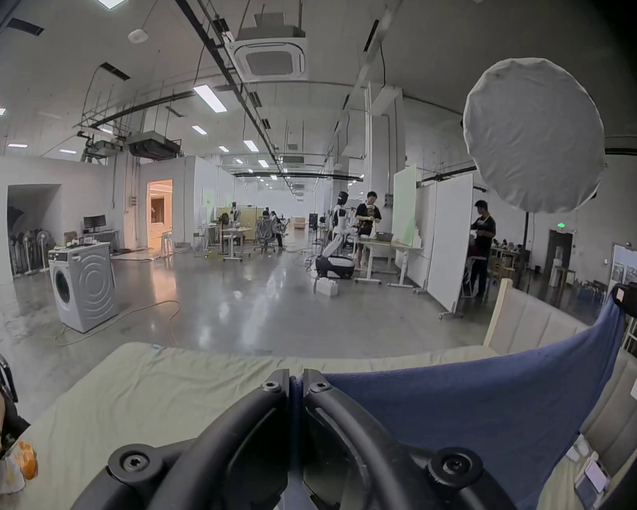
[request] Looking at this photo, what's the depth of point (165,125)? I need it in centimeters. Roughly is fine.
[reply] About 510 cm.
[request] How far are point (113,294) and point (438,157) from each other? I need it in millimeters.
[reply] Approximately 8460 mm.
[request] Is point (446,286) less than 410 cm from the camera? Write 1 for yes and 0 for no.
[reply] 1
